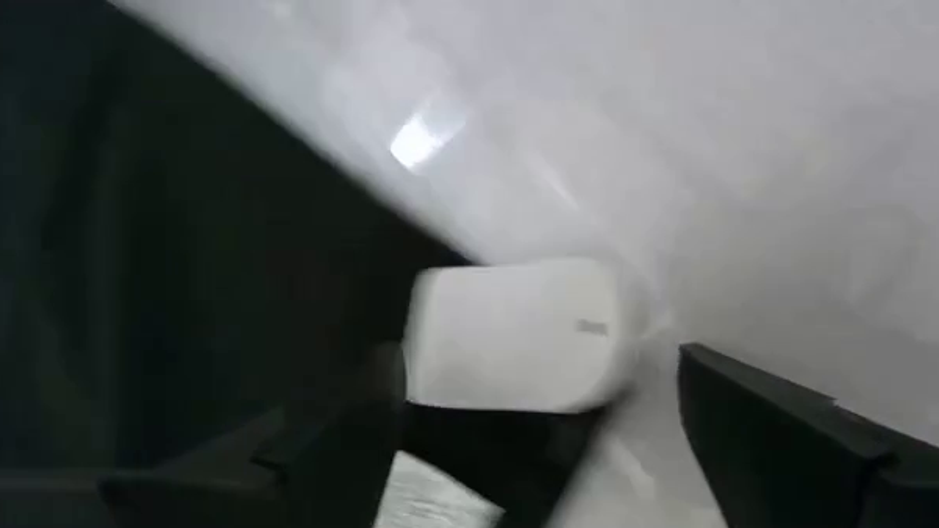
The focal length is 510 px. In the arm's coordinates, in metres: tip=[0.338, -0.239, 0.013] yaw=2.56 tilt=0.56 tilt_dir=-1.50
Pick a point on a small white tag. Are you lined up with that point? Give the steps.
Small white tag: at (436, 517)
Where the gripper would land: (562, 367)
Gap right in the image ≈ -0.039 m
Gap up in the image ≈ -0.043 m
Image right, in the arm's axes = (cos(yaw), sin(yaw)) = (cos(2.56), sin(2.56)) = (-0.836, 0.549)
Image up, in the arm's axes = (-sin(yaw), cos(yaw)) = (-0.549, -0.836)
Move = gap right × image right + gap up × image up = -0.039 × (-0.836, 0.549) + (-0.043) × (-0.549, -0.836) = (0.056, 0.015) m
New position = tip + move = (0.338, -0.239) + (0.056, 0.015) = (0.394, -0.224) m
Distance to move = √(0.056² + 0.015²) = 0.058 m
Lined up (within 0.02 m)? 0.058 ≥ 0.02, so no
